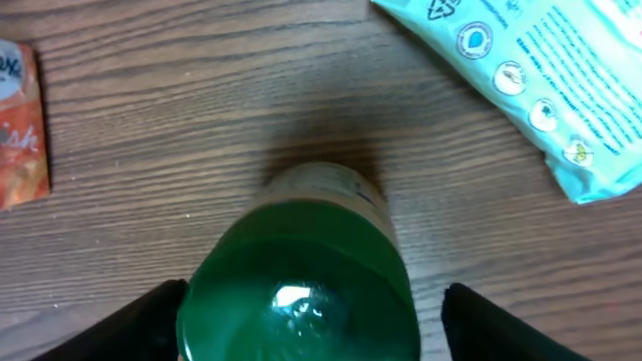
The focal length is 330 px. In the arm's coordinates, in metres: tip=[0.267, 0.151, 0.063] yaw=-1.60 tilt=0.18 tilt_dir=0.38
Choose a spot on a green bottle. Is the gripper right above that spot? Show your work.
Green bottle: at (302, 271)
Going straight down, the gripper lands at: (328, 211)
Error right in the image ≈ -0.002 m
Error up in the image ≈ 0.022 m (as if seen from straight overhead; perspective puts the point's pixel below the landing spot)
Image right, in the arm's axes = (cos(yaw), sin(yaw)) = (cos(-1.60), sin(-1.60)) = (-0.029, -1.000)
Image up, in the arm's axes = (-sin(yaw), cos(yaw)) = (1.000, -0.029)
Move = error right × image right + error up × image up = -0.002 × (-0.029, -1.000) + 0.022 × (1.000, -0.029) = (0.022, 0.001) m
Goal = tip + move = (0.267, 0.151) + (0.022, 0.001) = (0.289, 0.152) m
Length of the move = √(0.022² + 0.001²) = 0.022 m
Lined up (within 0.02 m)? 0.022 ≥ 0.02, so no
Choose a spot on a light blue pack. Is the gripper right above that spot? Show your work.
Light blue pack: at (532, 80)
Going straight down, the gripper lands at: (328, 211)
Error right in the image ≈ 0.074 m
Error up in the image ≈ 0.063 m
Image right, in the arm's axes = (cos(yaw), sin(yaw)) = (cos(-1.60), sin(-1.60)) = (-0.029, -1.000)
Image up, in the arm's axes = (-sin(yaw), cos(yaw)) = (1.000, -0.029)
Move = error right × image right + error up × image up = 0.074 × (-0.029, -1.000) + 0.063 × (1.000, -0.029) = (0.061, -0.076) m
Goal = tip + move = (0.267, 0.151) + (0.061, -0.076) = (0.328, 0.075) m
Length of the move = √(0.061² + (-0.076)²) = 0.097 m
Lined up (within 0.02 m)? 0.097 ≥ 0.02, so no
